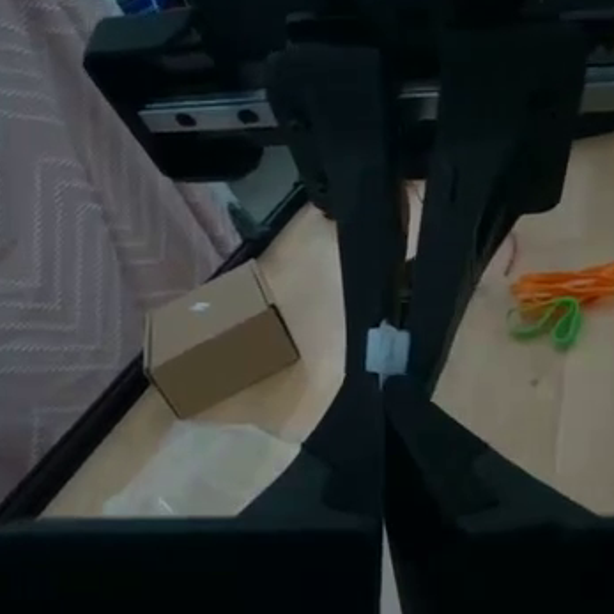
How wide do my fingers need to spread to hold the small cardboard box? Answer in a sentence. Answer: It's about 10.4 cm across.
